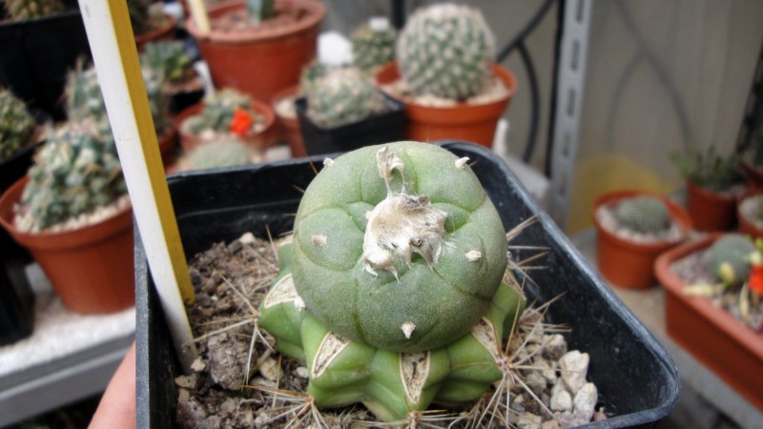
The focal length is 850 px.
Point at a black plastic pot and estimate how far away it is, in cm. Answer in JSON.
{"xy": [354, 130], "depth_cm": 61.8}
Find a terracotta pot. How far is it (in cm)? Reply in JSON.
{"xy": [453, 115], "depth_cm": 63.2}
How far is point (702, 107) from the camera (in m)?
0.738
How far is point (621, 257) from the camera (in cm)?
73.8
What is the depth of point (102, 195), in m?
0.573
